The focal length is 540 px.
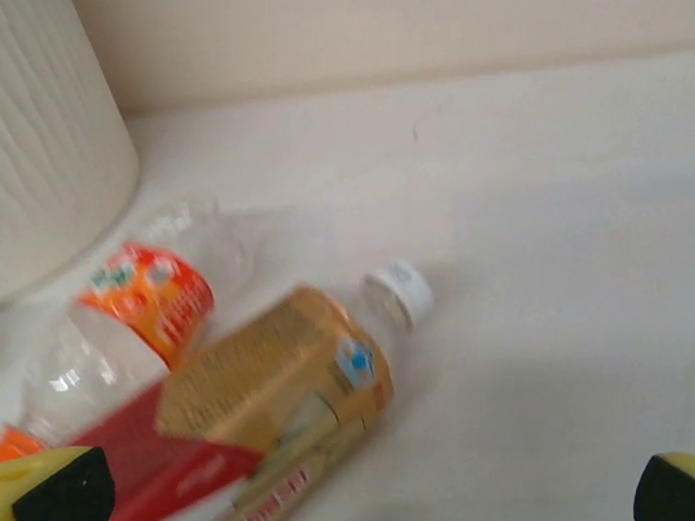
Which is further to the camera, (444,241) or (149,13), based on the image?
(149,13)

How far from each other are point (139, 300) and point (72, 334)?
1.23 inches

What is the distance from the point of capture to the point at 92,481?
0.090m

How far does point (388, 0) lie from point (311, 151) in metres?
0.128

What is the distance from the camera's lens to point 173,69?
45.5cm

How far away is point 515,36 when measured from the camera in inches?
16.58

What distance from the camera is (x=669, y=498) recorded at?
8.1cm

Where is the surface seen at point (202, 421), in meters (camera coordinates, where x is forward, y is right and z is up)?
(0.180, -0.049, -0.054)

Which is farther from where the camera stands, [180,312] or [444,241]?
[444,241]

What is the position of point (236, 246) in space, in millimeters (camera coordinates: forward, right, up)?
(293, -59, 7)

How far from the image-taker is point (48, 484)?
79 millimetres

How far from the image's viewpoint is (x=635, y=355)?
0.790 ft

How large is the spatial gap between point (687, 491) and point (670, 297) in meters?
0.213

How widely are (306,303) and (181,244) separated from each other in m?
0.090

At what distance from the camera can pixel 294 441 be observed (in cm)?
18.6

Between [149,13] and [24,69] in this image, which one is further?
[149,13]

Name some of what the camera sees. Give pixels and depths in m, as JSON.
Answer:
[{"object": "orange-labelled bottle", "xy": [135, 326], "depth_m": 0.238}, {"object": "gold-and-red labelled bottle", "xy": [272, 421], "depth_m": 0.183}]

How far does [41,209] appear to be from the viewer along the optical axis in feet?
0.998
